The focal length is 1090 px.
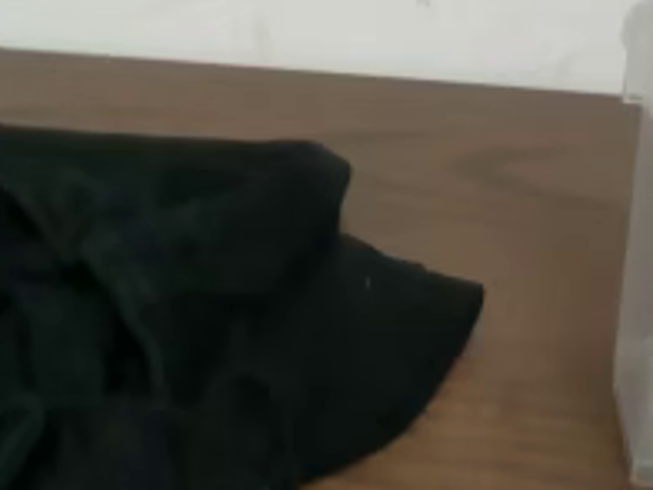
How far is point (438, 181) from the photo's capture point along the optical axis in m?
0.515

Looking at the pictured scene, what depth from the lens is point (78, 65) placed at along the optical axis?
61.2 cm

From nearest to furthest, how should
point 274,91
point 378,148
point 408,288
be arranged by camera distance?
1. point 408,288
2. point 378,148
3. point 274,91

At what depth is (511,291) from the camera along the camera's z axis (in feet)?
1.443

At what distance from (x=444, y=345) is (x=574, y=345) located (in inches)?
2.18

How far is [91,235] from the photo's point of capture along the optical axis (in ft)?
1.060

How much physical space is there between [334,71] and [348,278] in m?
0.264

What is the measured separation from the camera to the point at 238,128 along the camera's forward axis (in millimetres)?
553

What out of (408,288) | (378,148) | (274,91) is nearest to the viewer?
(408,288)

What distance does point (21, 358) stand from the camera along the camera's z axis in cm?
29.4

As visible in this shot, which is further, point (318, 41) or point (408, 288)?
point (318, 41)

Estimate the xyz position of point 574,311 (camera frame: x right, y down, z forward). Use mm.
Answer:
(101, 27, 430)

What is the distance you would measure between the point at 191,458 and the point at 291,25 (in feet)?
1.222

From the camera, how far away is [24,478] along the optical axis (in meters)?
0.273

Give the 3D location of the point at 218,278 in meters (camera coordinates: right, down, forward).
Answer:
(-0.031, 0.010, 0.327)

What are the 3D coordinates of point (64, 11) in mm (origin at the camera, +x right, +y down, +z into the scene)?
(-142, -128, 616)

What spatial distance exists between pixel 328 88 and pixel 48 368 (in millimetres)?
338

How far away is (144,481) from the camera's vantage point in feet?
0.881

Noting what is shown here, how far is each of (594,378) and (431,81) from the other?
26.4 centimetres

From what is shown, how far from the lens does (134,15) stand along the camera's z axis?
0.613 m
